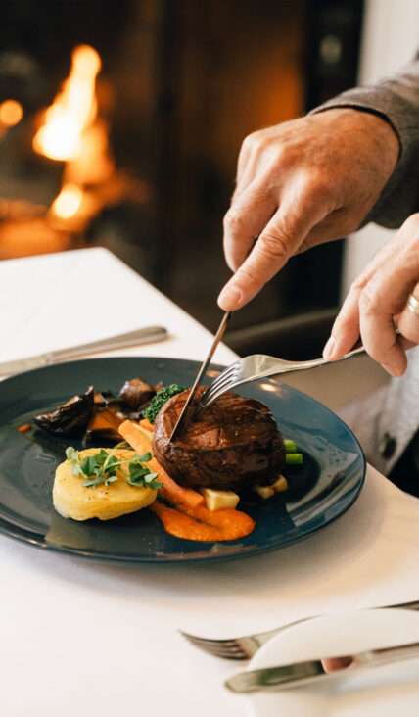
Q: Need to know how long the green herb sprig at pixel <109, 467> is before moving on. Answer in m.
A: Best guess, 0.063 m.
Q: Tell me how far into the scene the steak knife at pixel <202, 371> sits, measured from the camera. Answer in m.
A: Looks like 0.823 m.
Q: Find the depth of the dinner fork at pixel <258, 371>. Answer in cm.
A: It's 80.3 cm away.
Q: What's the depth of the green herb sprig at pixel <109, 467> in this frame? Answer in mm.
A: It's 766 mm away.
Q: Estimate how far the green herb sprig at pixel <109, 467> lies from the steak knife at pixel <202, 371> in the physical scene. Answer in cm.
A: Straight line: 10.7 cm.
